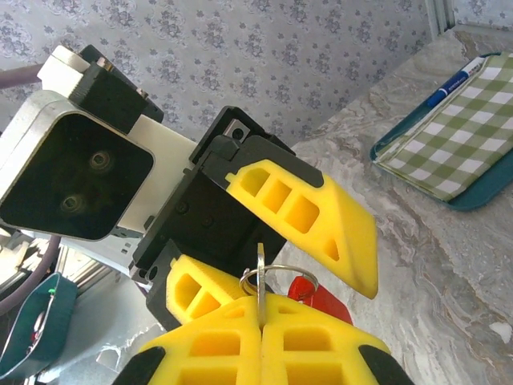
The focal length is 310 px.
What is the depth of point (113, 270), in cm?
84.0
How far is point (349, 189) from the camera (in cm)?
58.2
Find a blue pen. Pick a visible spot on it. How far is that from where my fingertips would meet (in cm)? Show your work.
Where the fingertips would meet: pixel (261, 311), depth ≈ 9.3 cm
Blue pen: pixel (473, 67), depth ≈ 57.7 cm
Forward = object depth − fingertip depth = 57.7 − 9.3 = 48.4 cm
Right of the fingertips ≈ 40.1 cm
Down from the fingertips ≈ -26.8 cm
Straight-line distance = √(forward² + right² + down²) = √(48.4² + 40.1² + (-26.8)²) = 68.3 cm
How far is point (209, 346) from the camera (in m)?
0.07
